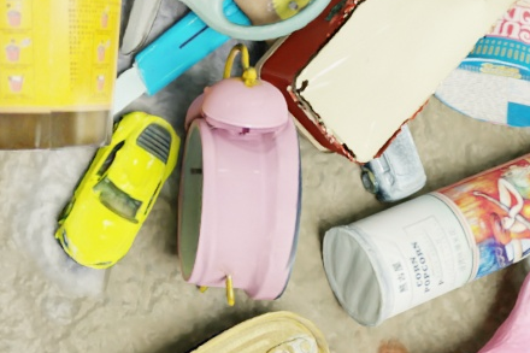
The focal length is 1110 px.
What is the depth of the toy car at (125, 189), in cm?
69.3
